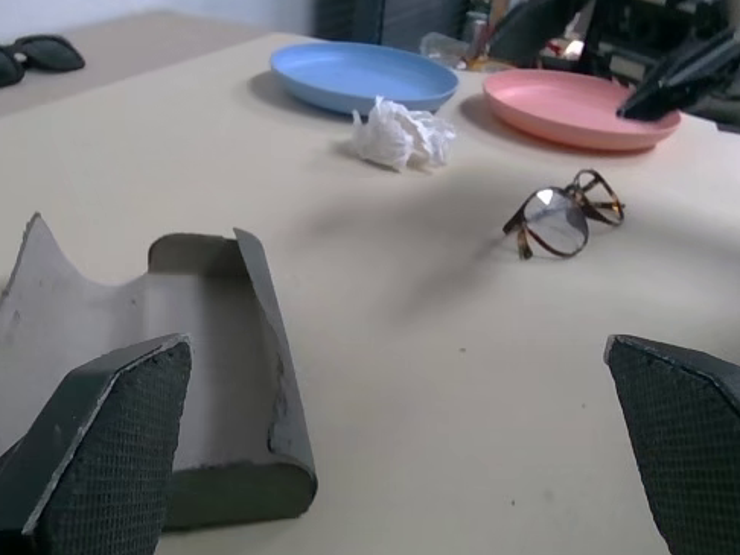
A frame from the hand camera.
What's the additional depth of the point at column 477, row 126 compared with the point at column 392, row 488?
36.7 centimetres
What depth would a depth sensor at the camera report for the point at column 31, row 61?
58.2 centimetres
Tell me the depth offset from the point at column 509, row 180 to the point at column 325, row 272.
-14.6 centimetres
